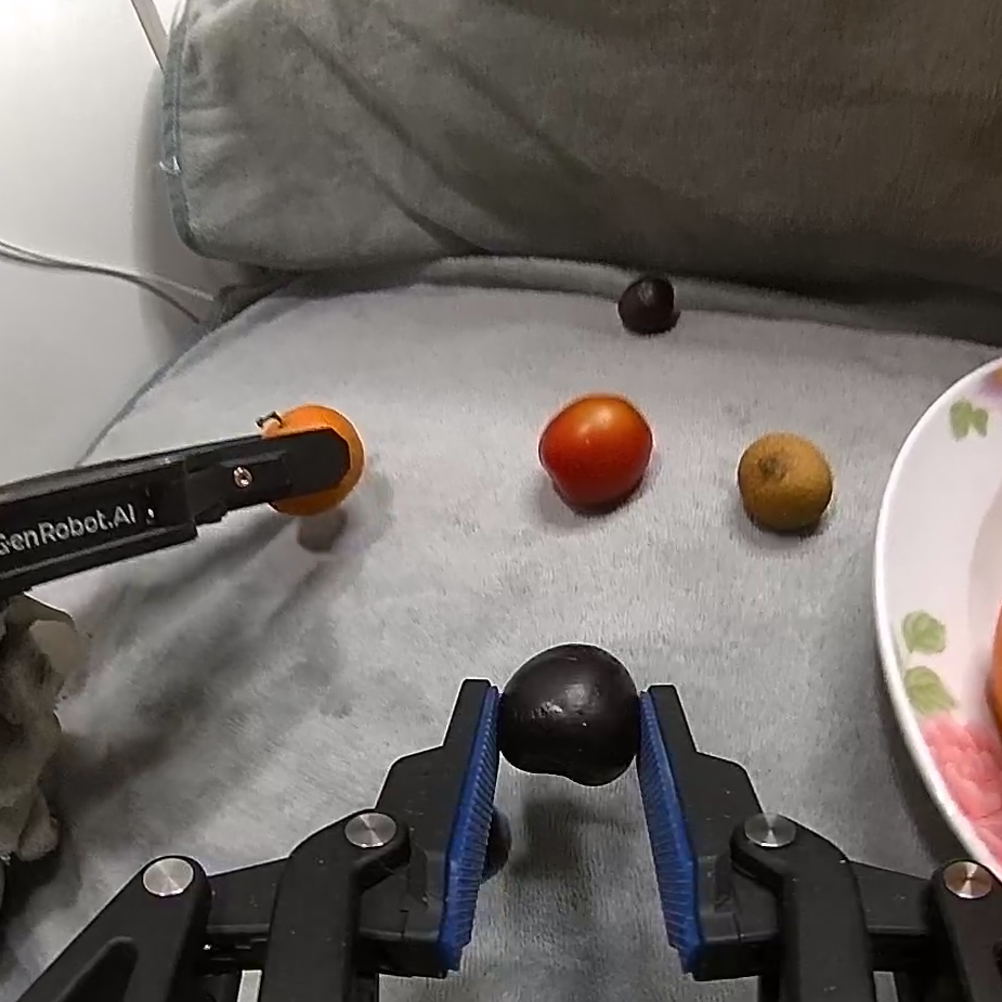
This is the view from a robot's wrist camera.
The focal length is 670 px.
Suppose you stand behind the camera facing the same way. Which shoulder, left or right, is the tiny orange fruit near column 312, row 415 farther from?
A) left
B) right

B) right

On the horizontal interval spanning the centers of the tomato near column 595, row 449 and the tiny orange fruit near column 312, row 415, which end, right or left, is the tiny orange fruit near column 312, row 415 at?
A) right
B) left

B) left

